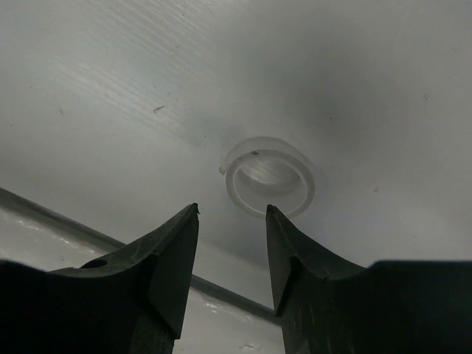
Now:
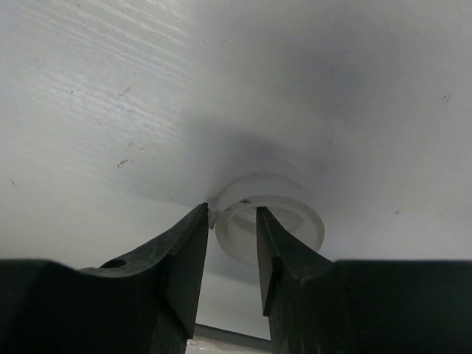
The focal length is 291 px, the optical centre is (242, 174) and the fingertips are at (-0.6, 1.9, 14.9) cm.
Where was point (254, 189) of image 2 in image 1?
[262, 146]
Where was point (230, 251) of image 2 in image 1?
[234, 197]
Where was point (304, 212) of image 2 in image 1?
[301, 171]
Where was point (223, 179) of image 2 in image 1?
[237, 136]
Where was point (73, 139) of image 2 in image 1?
[122, 79]
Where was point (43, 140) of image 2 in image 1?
[97, 76]
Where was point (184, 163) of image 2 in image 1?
[209, 117]
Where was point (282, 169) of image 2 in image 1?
[287, 136]
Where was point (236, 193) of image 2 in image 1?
[247, 148]
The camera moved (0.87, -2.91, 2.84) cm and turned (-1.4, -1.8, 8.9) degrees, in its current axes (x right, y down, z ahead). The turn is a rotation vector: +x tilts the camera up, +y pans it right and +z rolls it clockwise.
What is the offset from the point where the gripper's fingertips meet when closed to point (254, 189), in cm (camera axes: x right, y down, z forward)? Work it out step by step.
Same point in image 1: (262, 146)
Lens distortion: small
With the camera's turn undone = (262, 146) rotated by (1.4, 1.8, -8.9) degrees = (266, 135)
Disparity in y = 135 − 189 = -54 px
Pixels from centre = 135 − 174 = -39 px
Depth = (focal length × move down − pixels from centre × move ahead) ÷ disparity = (291 × (-2.91) − (-39) × 2.84) ÷ (-54) = (-846.81 − (-110.76)) ÷ (-54) = -736.05 ÷ (-54) = 13.6 cm
Right of the camera = (x − centre x) × depth ÷ focal length = (254 − 242) × 13.6 ÷ 291 = 0.6 cm
Down from the camera = (y − centre y) × depth ÷ focal length = (189 − 174) × 13.6 ÷ 291 = 0.7 cm
Offset = (right, down, depth) − fingertips = (0.6, 0.7, 13.6) − (-0.6, 1.9, 14.9) = (1.2, -1.2, -1.3) cm
Is that point where the fingertips would close? maybe
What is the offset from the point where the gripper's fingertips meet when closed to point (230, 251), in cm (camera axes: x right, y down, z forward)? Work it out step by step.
Same point in image 1: (234, 197)
Lens distortion: small
With the camera's turn undone = (234, 197) rotated by (1.4, 1.8, -8.9) degrees = (246, 190)
Disparity in y = 190 − 251 = -61 px
Pixels from centre = 190 − 174 = 16 px
Depth = (focal length × move down − pixels from centre × move ahead) ÷ disparity = (291 × (-2.91) − 16 × 2.84) ÷ (-61) = (-846.81 − 45.44) ÷ (-61) = -892.25 ÷ (-61) = 14.6 cm
Right of the camera = (x − centre x) × depth ÷ focal length = (230 − 242) × 14.6 ÷ 291 = -0.6 cm
Down from the camera = (y − centre y) × depth ÷ focal length = (251 − 174) × 14.6 ÷ 291 = 3.9 cm
Offset = (right, down, depth) − fingertips = (-0.6, 3.9, 14.6) − (-0.6, 1.9, 14.9) = (0.0, 2.0, -0.3) cm
Is that point where the fingertips would close? maybe
